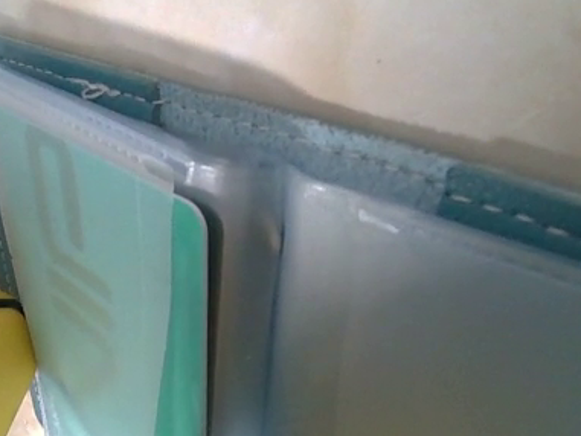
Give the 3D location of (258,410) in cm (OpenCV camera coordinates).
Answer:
(-0.5, 2.8, 8.6)

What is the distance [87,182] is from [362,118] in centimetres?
4.3

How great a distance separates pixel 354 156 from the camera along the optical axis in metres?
0.069

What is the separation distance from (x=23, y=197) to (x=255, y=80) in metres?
0.052

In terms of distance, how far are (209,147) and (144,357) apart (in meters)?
0.038

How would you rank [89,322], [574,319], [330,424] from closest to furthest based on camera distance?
[574,319] < [330,424] < [89,322]

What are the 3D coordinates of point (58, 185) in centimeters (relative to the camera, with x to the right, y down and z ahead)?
(-3.7, -0.5, 9.3)

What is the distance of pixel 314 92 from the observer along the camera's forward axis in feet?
0.235

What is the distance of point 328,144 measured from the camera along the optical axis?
71 mm

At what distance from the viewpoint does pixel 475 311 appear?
0.064 meters

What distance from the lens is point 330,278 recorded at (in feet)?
0.237

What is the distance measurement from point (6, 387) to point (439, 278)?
0.092 m

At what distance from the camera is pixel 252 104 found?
0.253ft

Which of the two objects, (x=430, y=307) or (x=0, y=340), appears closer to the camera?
(x=430, y=307)

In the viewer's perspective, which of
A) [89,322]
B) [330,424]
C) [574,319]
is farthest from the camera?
[89,322]

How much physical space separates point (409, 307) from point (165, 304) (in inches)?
1.36

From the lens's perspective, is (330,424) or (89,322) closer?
(330,424)

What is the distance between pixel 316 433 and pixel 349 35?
52mm

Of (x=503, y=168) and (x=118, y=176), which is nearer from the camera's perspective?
(x=503, y=168)

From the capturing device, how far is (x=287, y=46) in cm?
7.2

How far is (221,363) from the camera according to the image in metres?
0.081

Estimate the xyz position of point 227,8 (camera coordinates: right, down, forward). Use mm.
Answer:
(-8, -26, 76)

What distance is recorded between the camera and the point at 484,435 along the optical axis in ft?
0.221
